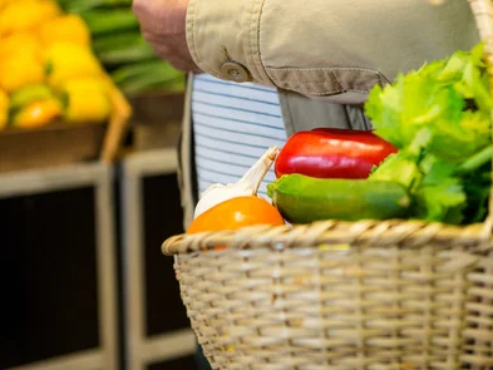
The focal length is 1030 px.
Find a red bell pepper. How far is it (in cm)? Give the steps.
Position in the image: (333, 153)
Edge pixels: (276, 158), (395, 149)
Size in the image = √((395 − 276)² + (158 − 149)²) = 119 px
Physical size ≈ 10.1 cm
Distance from the camera = focal length × physical size ÷ size in the image = 1030 × 10.1 ÷ 119 = 87.4 cm
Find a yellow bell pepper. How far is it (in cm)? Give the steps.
Position in the image: (69, 64)
Edge pixels: (44, 64), (98, 63)
Size in the image = √((98 − 44)² + (64 − 63)²) = 54 px
Physical size ≈ 9.1 cm
Distance from the camera = focal length × physical size ÷ size in the image = 1030 × 9.1 ÷ 54 = 173.6 cm
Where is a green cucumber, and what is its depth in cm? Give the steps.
Position in the image: (338, 198)
Edge pixels: (269, 193), (409, 202)
Size in the image = √((409 − 269)² + (202 − 193)²) = 140 px
Physical size ≈ 10.9 cm
Distance from the camera = focal length × physical size ÷ size in the image = 1030 × 10.9 ÷ 140 = 80.2 cm
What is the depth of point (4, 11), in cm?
176.3
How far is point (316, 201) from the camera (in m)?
0.80
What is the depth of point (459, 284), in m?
0.72
